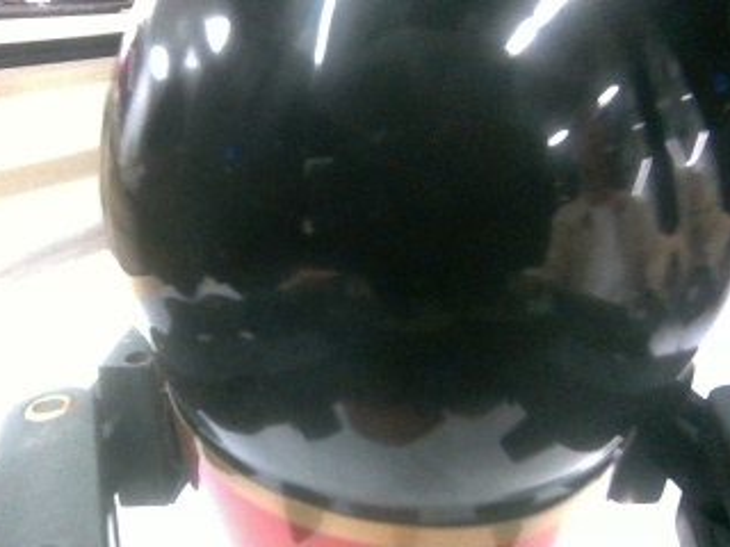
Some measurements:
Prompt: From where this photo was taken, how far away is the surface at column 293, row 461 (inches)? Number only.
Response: 2.5

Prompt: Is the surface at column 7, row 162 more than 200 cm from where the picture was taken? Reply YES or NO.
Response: NO

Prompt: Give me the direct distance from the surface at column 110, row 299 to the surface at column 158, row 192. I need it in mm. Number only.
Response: 324

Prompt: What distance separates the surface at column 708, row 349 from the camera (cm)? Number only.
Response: 29.0

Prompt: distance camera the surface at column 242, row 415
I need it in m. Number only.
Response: 0.063

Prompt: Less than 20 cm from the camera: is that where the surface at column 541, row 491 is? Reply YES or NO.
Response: YES

